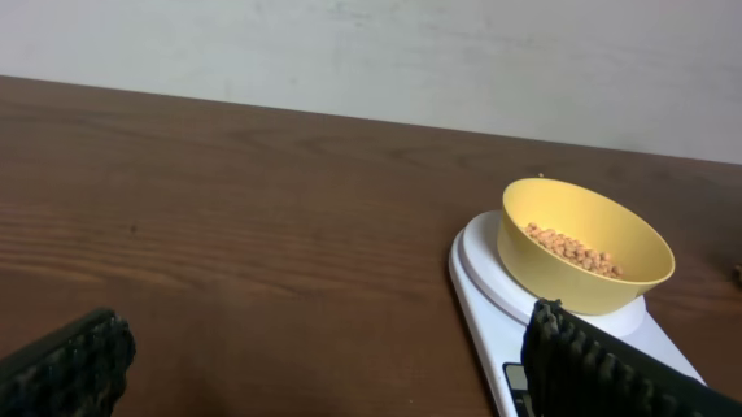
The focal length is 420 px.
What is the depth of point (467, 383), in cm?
27.7
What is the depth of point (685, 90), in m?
0.65
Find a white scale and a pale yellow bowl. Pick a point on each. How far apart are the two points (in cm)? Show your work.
White scale: at (496, 302), depth ≈ 30.4 cm
Pale yellow bowl: at (548, 202), depth ≈ 36.2 cm
Offset in the image plane ≈ 9.7 cm
Depth offset = 36.2 − 30.4 = 5.8 cm
Distance = √(offset in the image plane² + depth offset²) = √(9.7² + 5.8²) = 11.3 cm
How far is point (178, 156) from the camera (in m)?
0.46
